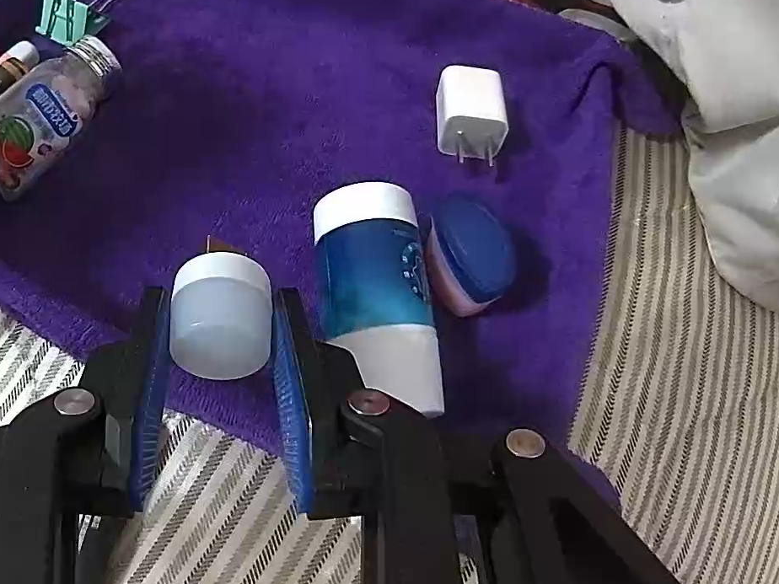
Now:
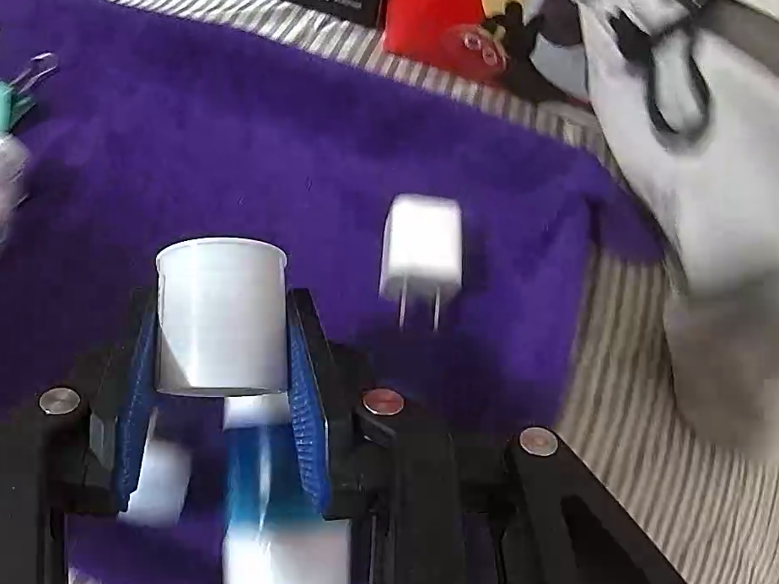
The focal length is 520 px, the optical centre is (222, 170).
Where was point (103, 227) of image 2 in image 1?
[183, 112]
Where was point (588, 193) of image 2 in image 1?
[608, 62]
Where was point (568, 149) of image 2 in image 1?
[587, 31]
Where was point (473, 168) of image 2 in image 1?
[506, 50]
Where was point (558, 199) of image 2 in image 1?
[581, 69]
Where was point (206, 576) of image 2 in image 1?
hidden
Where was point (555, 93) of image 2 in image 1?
out of view
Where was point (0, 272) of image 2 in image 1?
[86, 157]
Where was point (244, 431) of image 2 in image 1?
[337, 244]
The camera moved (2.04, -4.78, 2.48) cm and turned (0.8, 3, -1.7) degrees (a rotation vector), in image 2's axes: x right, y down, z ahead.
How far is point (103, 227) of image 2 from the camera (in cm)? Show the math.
Same point in image 1: (183, 112)
Lens distortion: small
Corrected for the turn = (183, 112) rotated by (-0.8, -3, 1.7) degrees = (157, 118)
Disparity in y = 118 - 227 = -109 px
Pixels from centre = 118 - 170 = -52 px
Depth = (focal length * move down - pixels from centre * move ahead) / disparity = (520 * (-4.78) - (-52) * 2.48) / (-109) = (-2485.6 - (-128.96)) / (-109) = -2356.64 / (-109) = 21.6 cm
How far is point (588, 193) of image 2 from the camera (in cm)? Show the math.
Same point in image 1: (608, 62)
Lens distortion: too large to triangulate
Estimated depth ~ 15.9 cm
